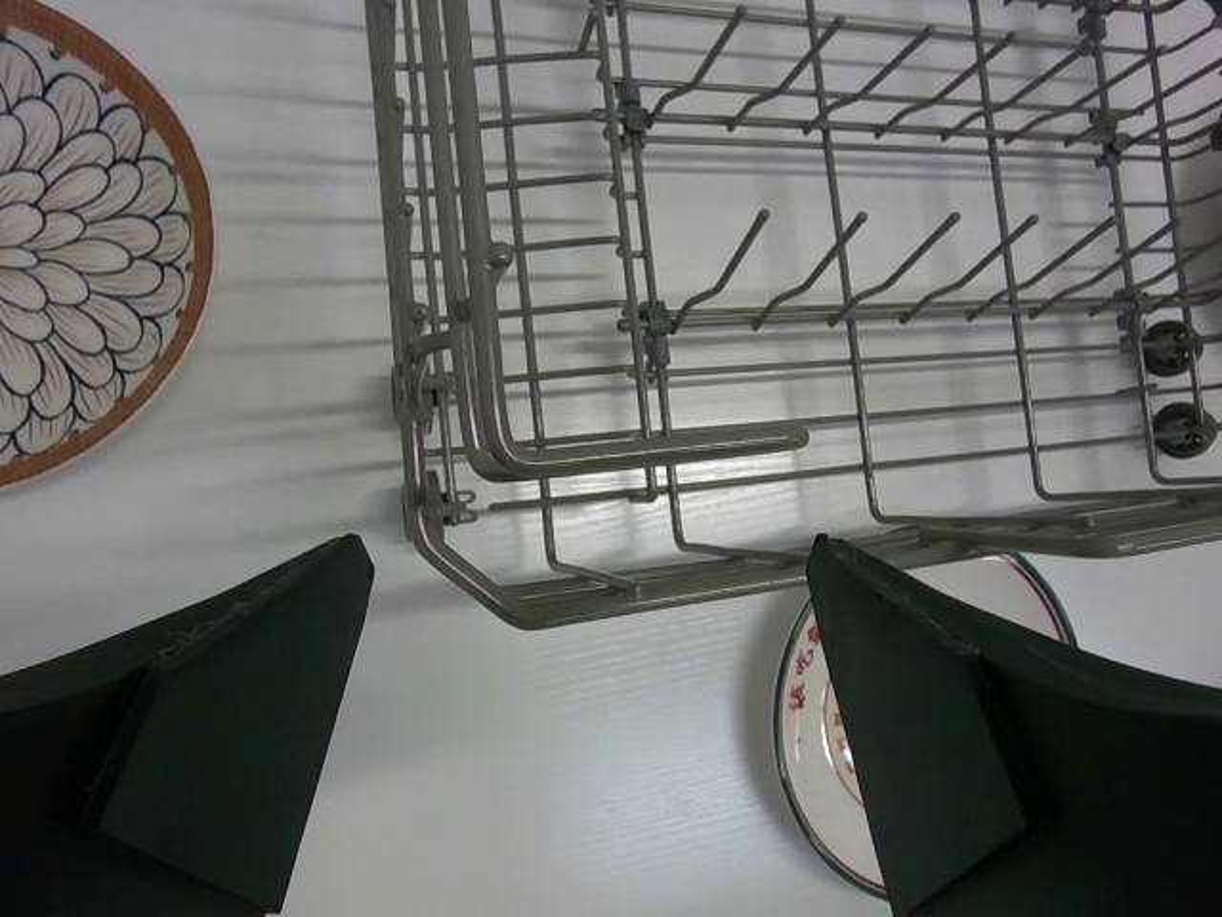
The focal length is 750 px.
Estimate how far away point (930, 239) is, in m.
0.426
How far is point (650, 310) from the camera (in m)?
0.371
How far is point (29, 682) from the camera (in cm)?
7.9
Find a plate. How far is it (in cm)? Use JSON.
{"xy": [104, 190], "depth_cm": 31.4}
